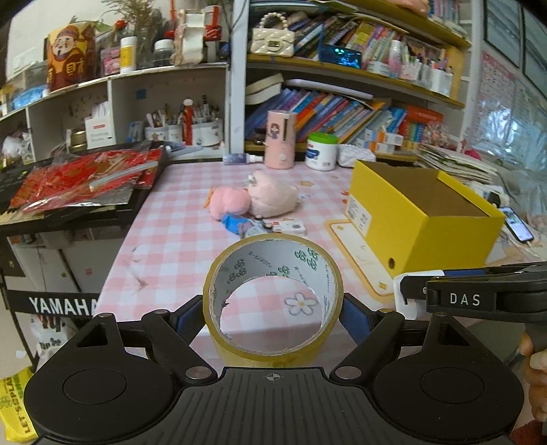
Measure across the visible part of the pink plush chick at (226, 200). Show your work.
True size ≈ 5.0 cm
Opposite edges: (223, 186), (230, 213)
Size in the image = sqrt((230 - 223)^2 + (213 - 186)^2) = 28 px
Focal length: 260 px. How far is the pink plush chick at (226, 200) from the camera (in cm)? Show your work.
Depth = focal length * true size / size in the image = 260 * 5.0 / 28 = 46.4 cm
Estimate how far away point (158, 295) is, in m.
0.30
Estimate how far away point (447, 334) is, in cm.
7.5
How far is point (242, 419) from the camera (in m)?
0.04
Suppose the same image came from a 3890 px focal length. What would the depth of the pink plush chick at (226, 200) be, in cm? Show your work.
Depth = focal length * true size / size in the image = 3890 * 5.0 / 28 = 694.6 cm
